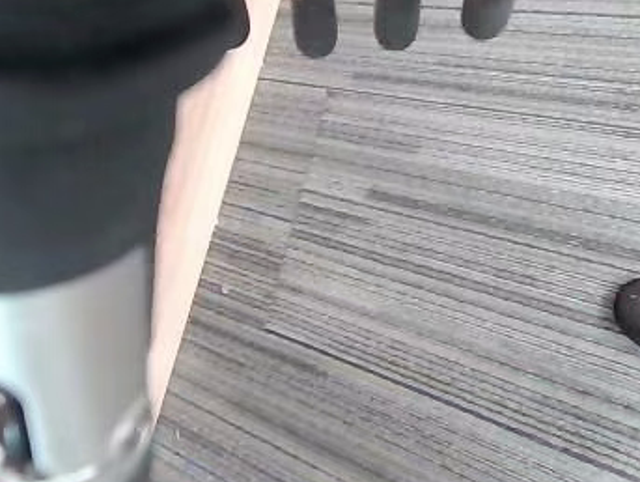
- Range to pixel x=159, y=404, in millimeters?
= 749
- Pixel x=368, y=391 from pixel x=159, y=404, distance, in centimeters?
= 28.2
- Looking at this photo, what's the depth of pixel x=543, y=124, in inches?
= 23.7
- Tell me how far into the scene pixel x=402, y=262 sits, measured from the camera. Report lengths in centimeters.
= 64.0
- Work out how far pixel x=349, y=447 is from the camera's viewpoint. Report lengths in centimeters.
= 63.2
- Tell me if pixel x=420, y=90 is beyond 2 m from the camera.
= no
